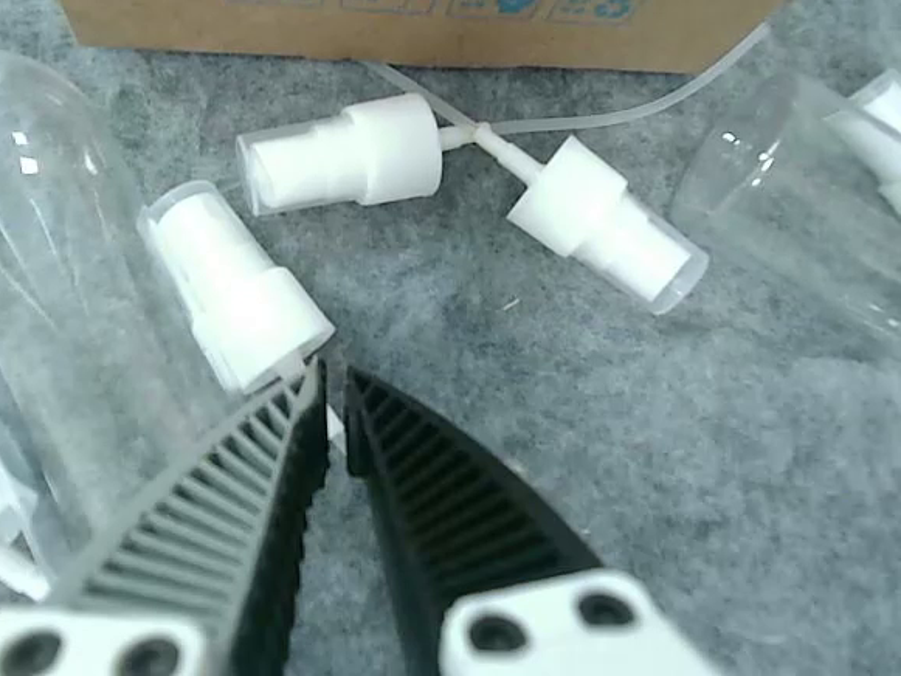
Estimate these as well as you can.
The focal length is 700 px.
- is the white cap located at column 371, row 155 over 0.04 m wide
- No.
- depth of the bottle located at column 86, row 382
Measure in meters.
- The range from the camera to the bottle located at column 86, row 382 is 0.138 m.
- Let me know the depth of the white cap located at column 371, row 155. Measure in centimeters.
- From the lens, the white cap located at column 371, row 155 is about 14.0 cm away.
